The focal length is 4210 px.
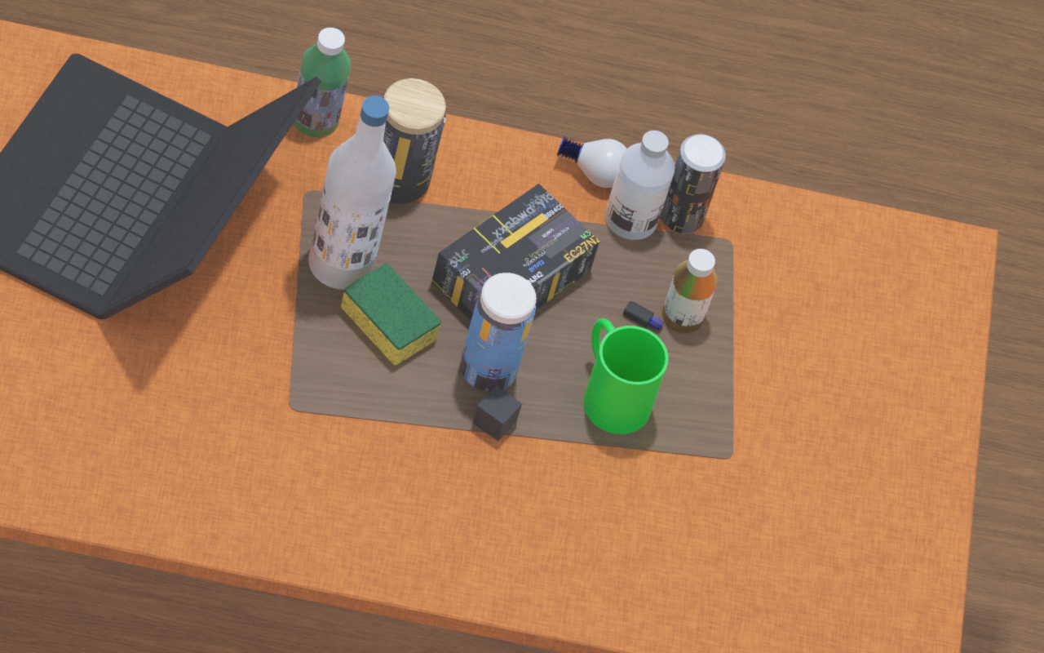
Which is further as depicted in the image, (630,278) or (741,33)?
(741,33)

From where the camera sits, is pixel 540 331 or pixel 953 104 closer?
pixel 540 331

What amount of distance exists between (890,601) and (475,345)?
54.6 cm

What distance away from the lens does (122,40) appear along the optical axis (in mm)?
5908

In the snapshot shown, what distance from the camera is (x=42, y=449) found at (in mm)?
4644

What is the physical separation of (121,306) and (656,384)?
604 mm

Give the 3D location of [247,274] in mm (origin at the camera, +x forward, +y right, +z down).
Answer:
(4816, -314, -59)

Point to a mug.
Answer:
(624, 377)

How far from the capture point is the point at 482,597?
4629 millimetres

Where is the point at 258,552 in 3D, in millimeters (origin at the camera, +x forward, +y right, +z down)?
(4615, -288, 247)

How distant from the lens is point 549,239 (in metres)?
4.834

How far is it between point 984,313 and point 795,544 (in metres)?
0.415

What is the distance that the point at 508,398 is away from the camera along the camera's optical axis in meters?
4.734

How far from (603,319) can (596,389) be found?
0.268 feet

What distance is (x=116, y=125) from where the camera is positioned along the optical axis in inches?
192.40

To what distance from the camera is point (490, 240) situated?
4.820 metres

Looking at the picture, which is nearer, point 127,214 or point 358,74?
point 127,214

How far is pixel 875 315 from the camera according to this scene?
4927 millimetres

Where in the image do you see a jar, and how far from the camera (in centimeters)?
(413, 135), 479.3 centimeters
